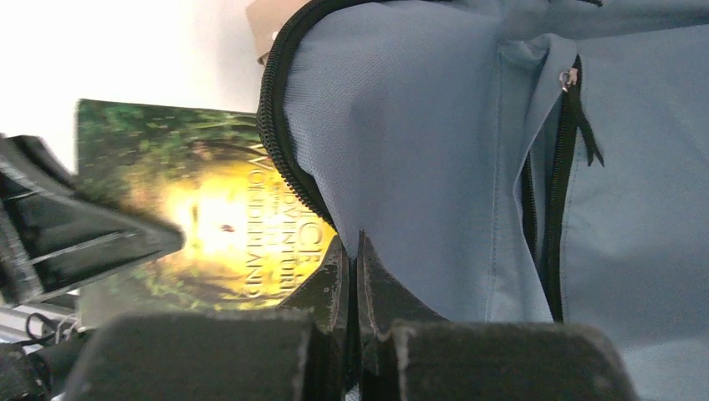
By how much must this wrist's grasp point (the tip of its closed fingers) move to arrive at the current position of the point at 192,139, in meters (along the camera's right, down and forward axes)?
(-0.109, -0.058, 0.092)

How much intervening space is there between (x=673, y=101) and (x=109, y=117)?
1.216ft

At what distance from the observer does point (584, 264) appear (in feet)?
0.779

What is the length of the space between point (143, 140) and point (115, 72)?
0.330 meters

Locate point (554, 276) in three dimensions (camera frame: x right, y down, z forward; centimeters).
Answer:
(13.4, 5.2, 24.4)

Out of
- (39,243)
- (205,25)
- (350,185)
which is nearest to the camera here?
(350,185)

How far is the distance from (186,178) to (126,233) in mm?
52

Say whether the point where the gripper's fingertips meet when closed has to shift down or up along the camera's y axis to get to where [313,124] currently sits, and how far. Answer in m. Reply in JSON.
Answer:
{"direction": "up", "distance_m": 0.042}

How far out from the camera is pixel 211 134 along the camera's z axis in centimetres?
24.3

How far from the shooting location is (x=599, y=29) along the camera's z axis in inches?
9.92

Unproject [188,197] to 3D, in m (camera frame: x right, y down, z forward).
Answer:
(-0.116, -0.002, 0.246)

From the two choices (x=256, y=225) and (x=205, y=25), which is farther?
(x=205, y=25)

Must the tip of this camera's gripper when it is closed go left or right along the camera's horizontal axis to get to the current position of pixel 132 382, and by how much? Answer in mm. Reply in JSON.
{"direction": "left", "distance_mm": 17}

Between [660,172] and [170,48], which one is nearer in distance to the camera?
[660,172]

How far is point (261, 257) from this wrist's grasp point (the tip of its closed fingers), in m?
0.126

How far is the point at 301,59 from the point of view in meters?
0.132

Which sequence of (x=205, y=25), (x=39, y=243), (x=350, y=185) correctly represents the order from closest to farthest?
(x=350, y=185)
(x=39, y=243)
(x=205, y=25)

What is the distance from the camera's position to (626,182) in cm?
23.7

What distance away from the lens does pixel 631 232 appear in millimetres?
230

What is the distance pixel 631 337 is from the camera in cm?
22.8

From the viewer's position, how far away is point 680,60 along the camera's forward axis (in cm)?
23.9

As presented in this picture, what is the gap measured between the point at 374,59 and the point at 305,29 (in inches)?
1.13

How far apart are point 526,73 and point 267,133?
7.84 inches

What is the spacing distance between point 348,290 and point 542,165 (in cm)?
20.9

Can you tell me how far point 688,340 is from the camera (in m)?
0.217

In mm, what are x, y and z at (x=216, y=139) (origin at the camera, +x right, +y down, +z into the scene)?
(-95, -41, 243)

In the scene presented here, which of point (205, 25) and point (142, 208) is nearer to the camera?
point (142, 208)
